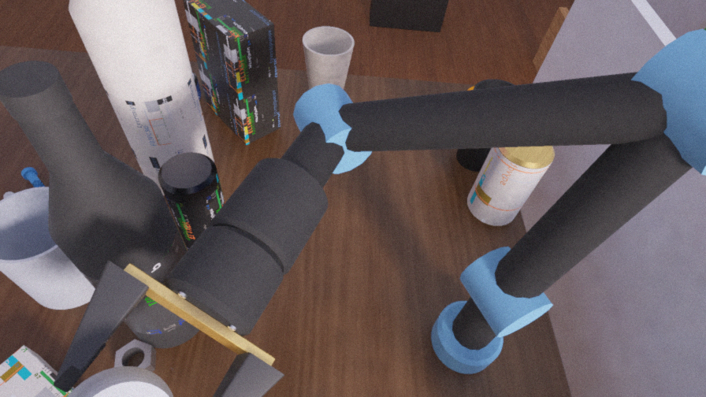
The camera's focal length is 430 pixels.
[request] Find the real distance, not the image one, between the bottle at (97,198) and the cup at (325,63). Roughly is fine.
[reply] The straight-line distance between the bottle at (97,198) and the cup at (325,63) is 41 centimeters.
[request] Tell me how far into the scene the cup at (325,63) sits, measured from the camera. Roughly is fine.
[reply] The cup at (325,63) lies at roughly 61 centimeters from the camera.
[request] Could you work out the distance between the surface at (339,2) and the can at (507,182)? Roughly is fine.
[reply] Measured in 3D, the distance from the surface at (339,2) to the can at (507,182) is 205 centimeters.
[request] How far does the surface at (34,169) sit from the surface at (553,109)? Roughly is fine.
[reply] Between the surface at (553,109) and the surface at (34,169), the distance is 59 centimeters.
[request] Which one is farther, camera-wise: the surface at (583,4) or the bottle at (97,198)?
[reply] As for the surface at (583,4) and the bottle at (97,198), the farther away is the surface at (583,4).
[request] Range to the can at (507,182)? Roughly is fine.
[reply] In camera coordinates, the can at (507,182) has a depth of 49 centimeters.
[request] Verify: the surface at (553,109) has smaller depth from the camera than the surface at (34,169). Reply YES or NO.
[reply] YES
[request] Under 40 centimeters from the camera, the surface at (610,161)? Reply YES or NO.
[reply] YES
